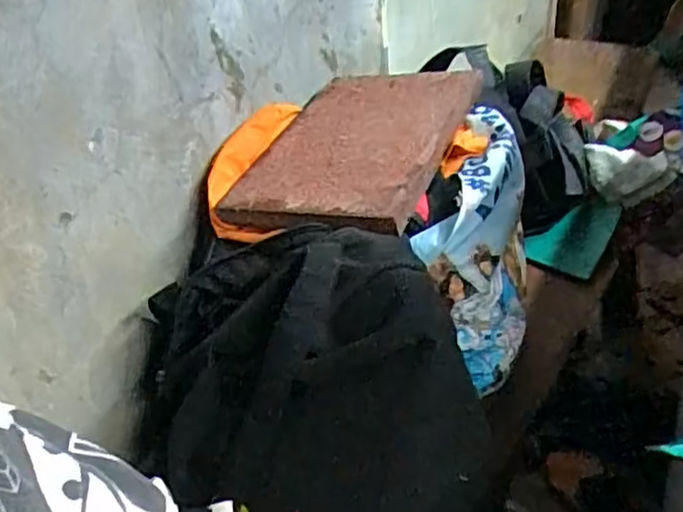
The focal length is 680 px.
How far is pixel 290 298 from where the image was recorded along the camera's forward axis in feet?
1.619

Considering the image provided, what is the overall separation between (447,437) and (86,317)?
31.6cm

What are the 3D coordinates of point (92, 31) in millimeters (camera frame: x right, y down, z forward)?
(-190, -172, 516)

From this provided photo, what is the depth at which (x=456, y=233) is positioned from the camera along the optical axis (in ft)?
1.901

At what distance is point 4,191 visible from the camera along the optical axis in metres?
0.485

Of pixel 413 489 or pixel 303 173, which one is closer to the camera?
pixel 413 489

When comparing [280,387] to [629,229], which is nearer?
[280,387]

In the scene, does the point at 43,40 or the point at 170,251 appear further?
the point at 170,251

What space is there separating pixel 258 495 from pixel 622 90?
3.492ft

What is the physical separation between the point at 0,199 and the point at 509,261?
440 millimetres

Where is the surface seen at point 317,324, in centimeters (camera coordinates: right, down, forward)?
(-1.8, 5.0, 50.0)

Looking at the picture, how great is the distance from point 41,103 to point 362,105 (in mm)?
324

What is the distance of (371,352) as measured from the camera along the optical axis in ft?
1.614

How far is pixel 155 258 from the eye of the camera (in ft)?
2.118

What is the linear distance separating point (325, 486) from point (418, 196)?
0.808 feet

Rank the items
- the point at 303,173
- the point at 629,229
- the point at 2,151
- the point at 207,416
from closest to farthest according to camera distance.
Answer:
1. the point at 2,151
2. the point at 207,416
3. the point at 303,173
4. the point at 629,229

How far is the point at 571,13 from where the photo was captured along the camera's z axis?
6.712 ft

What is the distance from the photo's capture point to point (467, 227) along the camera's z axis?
589 millimetres

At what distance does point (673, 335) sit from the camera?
139.6cm

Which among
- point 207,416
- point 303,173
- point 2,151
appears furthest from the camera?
point 303,173

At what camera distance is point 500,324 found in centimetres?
62.3

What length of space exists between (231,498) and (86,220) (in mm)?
252

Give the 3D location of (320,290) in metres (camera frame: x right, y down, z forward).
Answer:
(-0.015, 0.026, 0.499)
